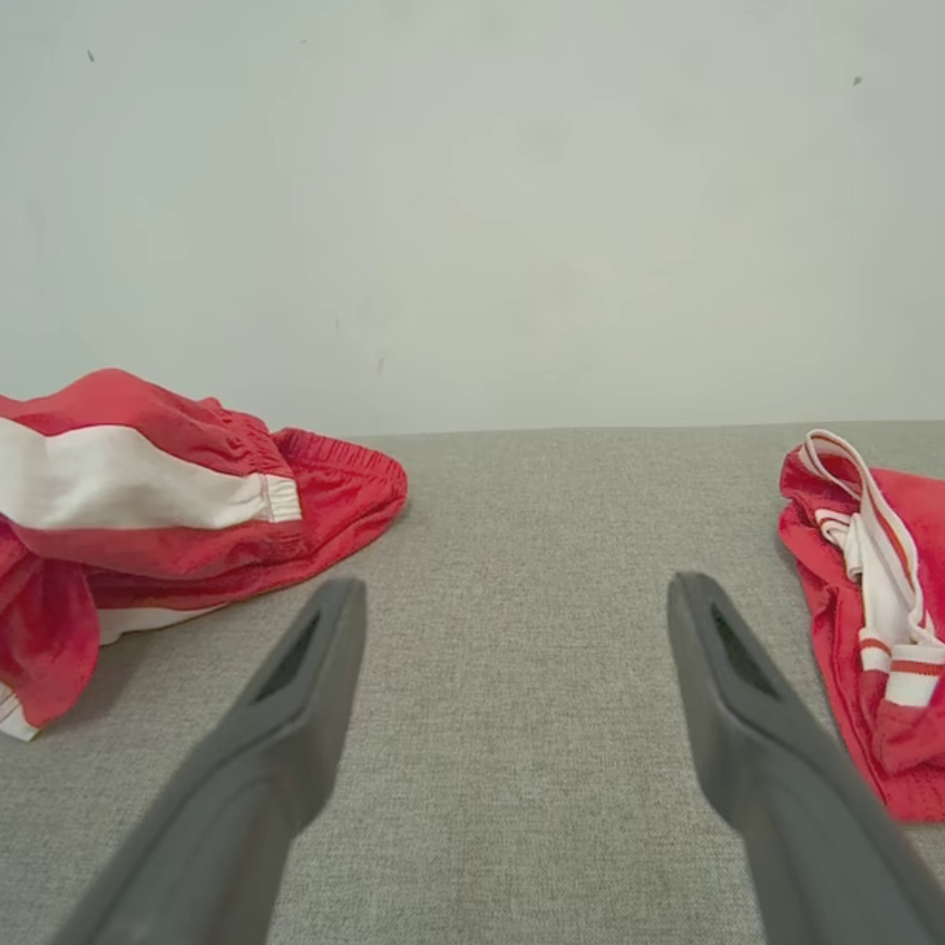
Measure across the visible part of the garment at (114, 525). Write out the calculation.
Actual size ≈ 12.3 cm
Edges: (52, 722), (158, 388)
Size in the image = √((158 − 52)² + (722 − 388)²) = 350 px
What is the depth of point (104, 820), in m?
0.228
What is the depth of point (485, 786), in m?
0.235
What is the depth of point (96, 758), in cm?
24.7
